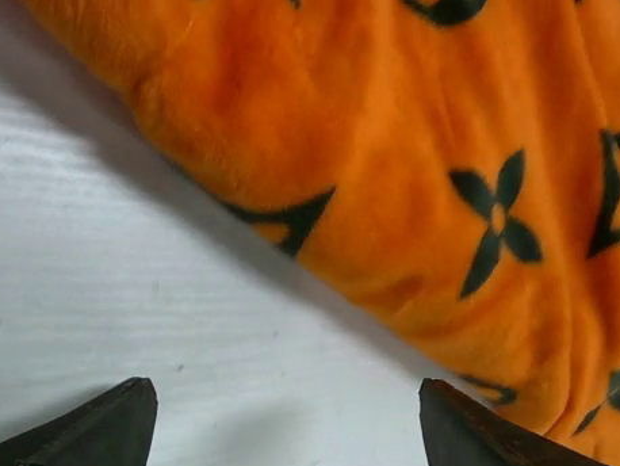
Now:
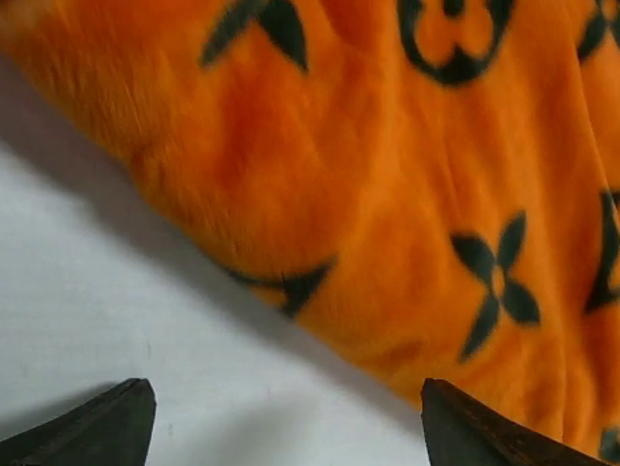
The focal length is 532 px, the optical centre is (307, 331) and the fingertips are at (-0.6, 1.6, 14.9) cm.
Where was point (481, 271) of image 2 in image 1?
[480, 207]
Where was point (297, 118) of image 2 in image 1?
[291, 49]
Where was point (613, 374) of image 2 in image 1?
out of view
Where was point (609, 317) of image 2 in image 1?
[614, 258]
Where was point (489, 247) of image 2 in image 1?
[487, 183]
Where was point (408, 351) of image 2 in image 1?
[410, 286]
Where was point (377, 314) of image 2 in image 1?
[376, 249]
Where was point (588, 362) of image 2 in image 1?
[593, 303]
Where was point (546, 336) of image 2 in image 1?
[549, 274]
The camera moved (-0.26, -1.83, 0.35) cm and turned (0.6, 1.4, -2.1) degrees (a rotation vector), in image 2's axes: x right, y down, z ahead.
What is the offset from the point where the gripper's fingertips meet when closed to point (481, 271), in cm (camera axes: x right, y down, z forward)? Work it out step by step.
Same point in image 1: (480, 207)
Lens distortion: small
Corrected for the turn = (480, 207) rotated by (-0.6, -1.4, 2.1) degrees = (470, 220)
Shift in y = 220 - 271 = -51 px
Pixels from centre = 220 - 331 = -111 px
Depth = (focal length * move down - pixels from centre * move ahead) / shift = (532 * (-1.83) - (-111) * 0.35) / (-51) = (-973.56 - (-38.85)) / (-51) = -934.71 / (-51) = 18.3 cm
Right of the camera = (x - centre x) * depth / focal length = (481 - 307) * 18.3 / 532 = 6.0 cm
Down from the camera = (y - centre y) * depth / focal length = (271 - 331) * 18.3 / 532 = -2.1 cm
From the fingertips = (right, down, depth) - fingertips = (6.0, -2.1, 18.3) - (-0.6, 1.6, 14.9) = (6.6, -3.7, 3.4) cm
Between the fingers? no
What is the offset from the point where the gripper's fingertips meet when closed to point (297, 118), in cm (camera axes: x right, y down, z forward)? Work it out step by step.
Same point in image 1: (291, 49)
Lens distortion: small
Corrected for the turn = (291, 49) rotated by (-0.6, -1.4, 2.1) degrees = (288, 55)
Shift in y = 55 - 118 = -63 px
Pixels from centre = 55 - 331 = -276 px
Depth = (focal length * move down - pixels from centre * move ahead) / shift = (532 * (-1.83) - (-276) * 0.35) / (-63) = (-973.56 - (-96.6)) / (-63) = -876.96 / (-63) = 13.9 cm
Right of the camera = (x - centre x) * depth / focal length = (297 - 307) * 13.9 / 532 = -0.3 cm
Down from the camera = (y - centre y) * depth / focal length = (118 - 331) * 13.9 / 532 = -5.6 cm
From the fingertips = (right, down, depth) - fingertips = (-0.3, -5.6, 13.9) - (-0.6, 1.6, 14.9) = (0.3, -7.2, -1.0) cm
Between the fingers? no
